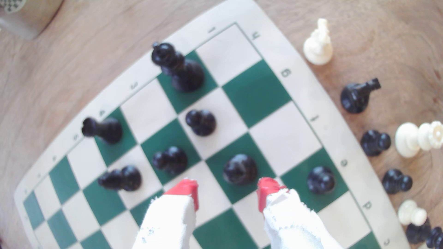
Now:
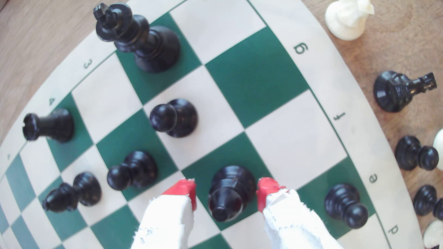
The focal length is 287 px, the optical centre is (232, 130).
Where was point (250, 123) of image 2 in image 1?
[252, 125]
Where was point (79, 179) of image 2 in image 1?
[125, 170]
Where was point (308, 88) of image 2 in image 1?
[291, 100]
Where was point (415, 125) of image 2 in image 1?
[377, 122]
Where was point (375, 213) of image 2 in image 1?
[348, 190]
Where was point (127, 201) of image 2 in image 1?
[163, 186]
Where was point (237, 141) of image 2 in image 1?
[243, 138]
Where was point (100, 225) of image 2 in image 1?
[138, 208]
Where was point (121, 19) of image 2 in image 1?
[169, 53]
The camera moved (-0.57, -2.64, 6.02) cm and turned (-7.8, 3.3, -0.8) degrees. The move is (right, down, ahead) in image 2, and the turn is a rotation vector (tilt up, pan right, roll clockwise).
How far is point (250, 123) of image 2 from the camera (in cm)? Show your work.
In image 1: (252, 125)
Lens distortion: small
Corrected for the turn = (252, 125) rotated by (7.8, -3.3, 0.8) degrees = (236, 86)
Disparity in y = 86 - 123 = -37 px
Pixels from centre = 86 - 130 = -44 px
Depth = (focal length * move down - pixels from centre * move ahead) / disparity = (287 * (-2.64) - (-44) * 6.02) / (-37) = (-757.68 - (-264.88)) / (-37) = -492.8 / (-37) = 13.3 cm
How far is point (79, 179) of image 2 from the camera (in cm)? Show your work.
In image 1: (125, 170)
Lens distortion: too large to triangulate
Depth by eye ≈ 13.6 cm
